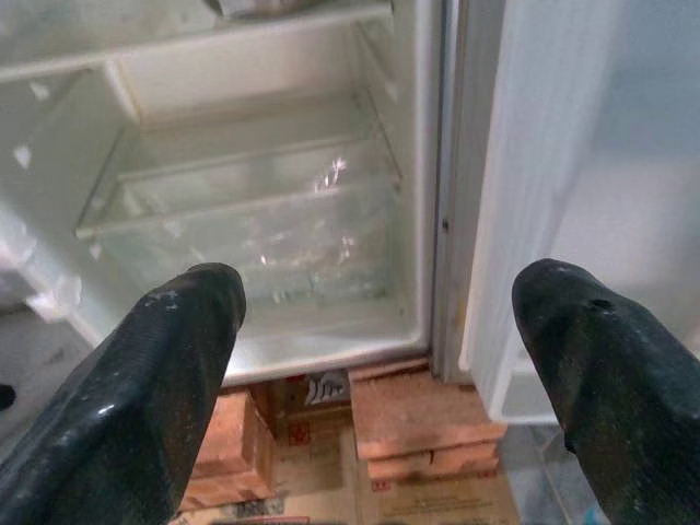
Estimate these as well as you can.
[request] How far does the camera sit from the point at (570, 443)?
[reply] 79 mm
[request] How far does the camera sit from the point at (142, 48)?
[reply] 386 mm
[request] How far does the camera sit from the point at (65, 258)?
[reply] 486 mm
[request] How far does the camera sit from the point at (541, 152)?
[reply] 266 mm
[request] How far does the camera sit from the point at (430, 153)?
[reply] 397 mm
